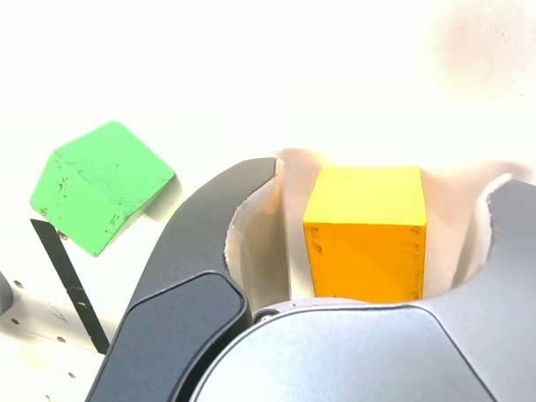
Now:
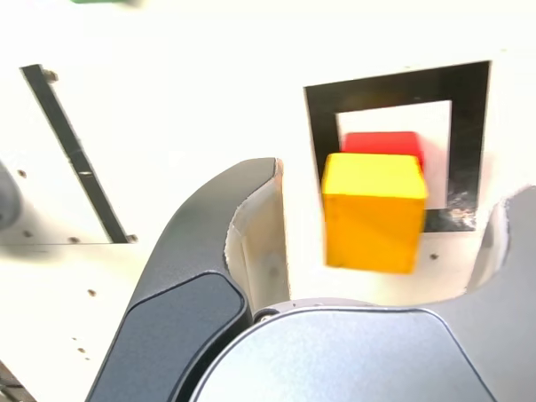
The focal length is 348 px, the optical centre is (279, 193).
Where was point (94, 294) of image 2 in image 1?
[74, 376]
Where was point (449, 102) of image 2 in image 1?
hidden
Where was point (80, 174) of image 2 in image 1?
[76, 303]
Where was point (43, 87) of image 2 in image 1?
[52, 239]
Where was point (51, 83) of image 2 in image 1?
[61, 240]
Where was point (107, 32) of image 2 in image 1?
hidden
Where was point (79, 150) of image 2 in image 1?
[79, 288]
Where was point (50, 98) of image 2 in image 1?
[57, 248]
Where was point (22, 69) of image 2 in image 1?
[33, 220]
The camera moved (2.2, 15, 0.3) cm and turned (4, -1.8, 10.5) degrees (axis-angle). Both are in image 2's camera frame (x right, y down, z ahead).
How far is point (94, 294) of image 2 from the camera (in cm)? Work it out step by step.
In image 1: (74, 376)
Lens distortion: small
With the camera's turn undone = (74, 376) rotated by (-4, 1.8, -10.5) degrees = (120, 440)
Parallax in y = 440 - 294 = 146 px
Pixels from centre = 440 - 193 = 247 px
Depth = (focal length × move down - pixels from centre × move ahead) / parallax = (348 × 15 - 247 × 0.3) / 146 = (5220 - 74.1) / 146 = 5145.9 / 146 = 35.2 cm
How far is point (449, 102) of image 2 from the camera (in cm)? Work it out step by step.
In image 1: hidden, so can't triangulate
Depth by eye ≈ 18.9 cm
